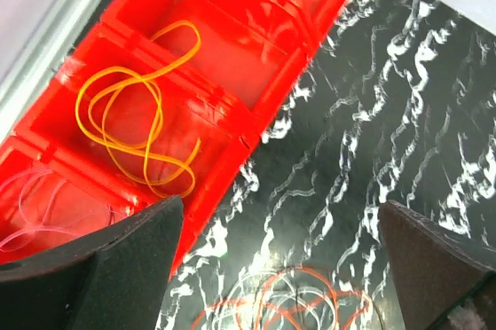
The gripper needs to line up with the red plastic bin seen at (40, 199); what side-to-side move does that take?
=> Left: 9.9 in
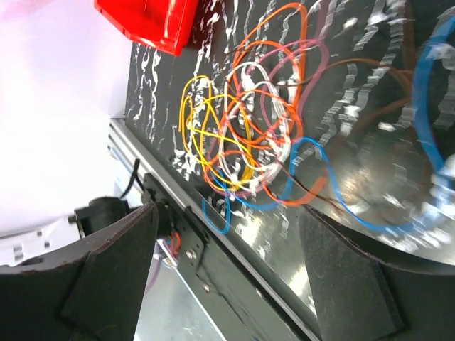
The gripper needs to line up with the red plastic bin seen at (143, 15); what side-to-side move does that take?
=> Left: 5.5 in
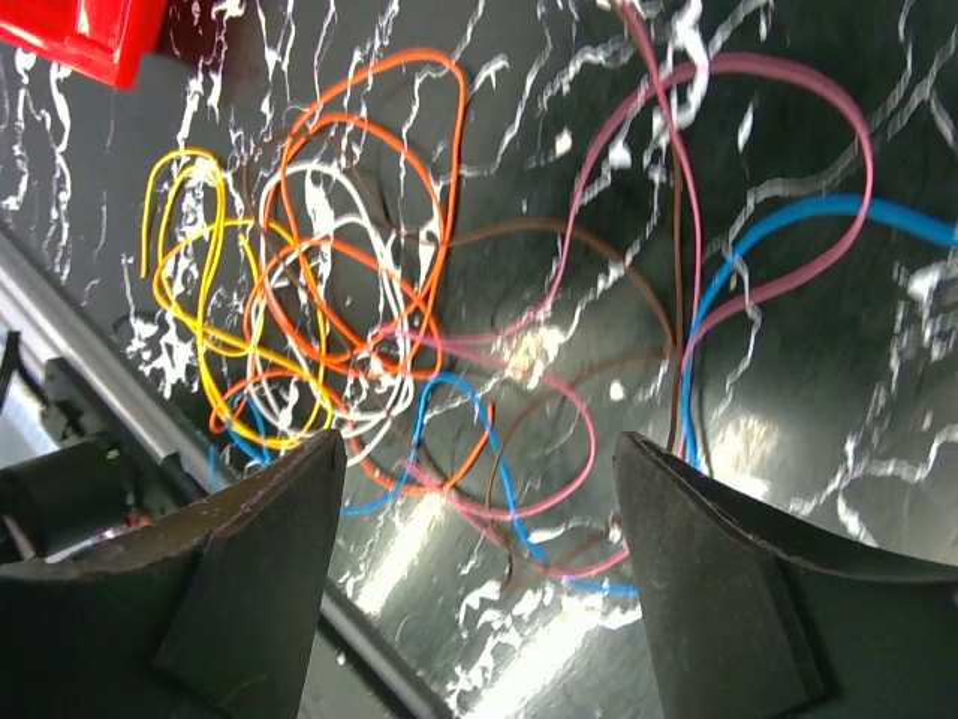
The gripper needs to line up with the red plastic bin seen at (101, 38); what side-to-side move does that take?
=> Left: 6.8 in
